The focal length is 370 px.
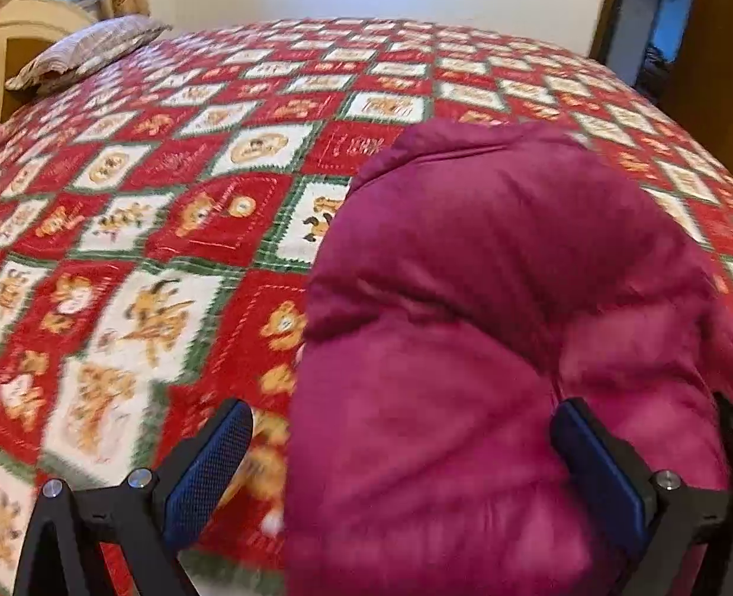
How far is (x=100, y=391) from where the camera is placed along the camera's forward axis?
0.151 m

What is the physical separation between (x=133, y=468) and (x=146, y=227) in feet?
0.589

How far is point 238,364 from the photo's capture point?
0.543ft

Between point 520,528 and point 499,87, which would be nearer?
point 520,528

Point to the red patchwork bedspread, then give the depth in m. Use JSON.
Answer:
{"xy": [150, 255], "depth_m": 0.217}

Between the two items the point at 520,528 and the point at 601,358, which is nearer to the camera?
the point at 520,528

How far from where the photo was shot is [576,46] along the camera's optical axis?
4.863 ft

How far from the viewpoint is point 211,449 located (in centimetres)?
8.5

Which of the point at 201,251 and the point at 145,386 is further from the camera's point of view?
the point at 201,251

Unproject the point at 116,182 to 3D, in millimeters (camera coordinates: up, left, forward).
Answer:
(112, 252, 287)

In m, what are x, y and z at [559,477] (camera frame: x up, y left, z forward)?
(-0.051, -0.053, 0.084)

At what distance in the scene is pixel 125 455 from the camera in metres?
0.132

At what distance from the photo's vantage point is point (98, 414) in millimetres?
143

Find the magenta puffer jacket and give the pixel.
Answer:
(487, 337)

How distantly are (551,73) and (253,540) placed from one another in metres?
0.788

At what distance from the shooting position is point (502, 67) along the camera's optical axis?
1.750 feet

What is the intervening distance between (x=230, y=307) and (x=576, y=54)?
114.7cm

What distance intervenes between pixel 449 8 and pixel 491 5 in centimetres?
23.4

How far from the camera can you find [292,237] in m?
0.222
